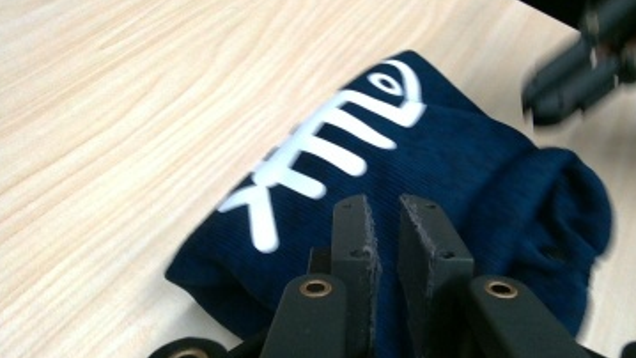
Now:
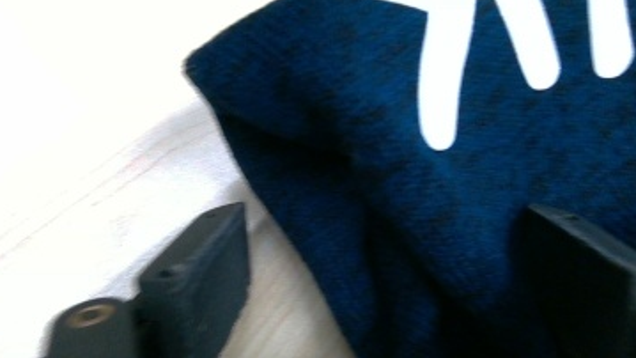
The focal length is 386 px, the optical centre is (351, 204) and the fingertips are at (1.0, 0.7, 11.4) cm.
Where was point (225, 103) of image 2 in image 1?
[185, 281]
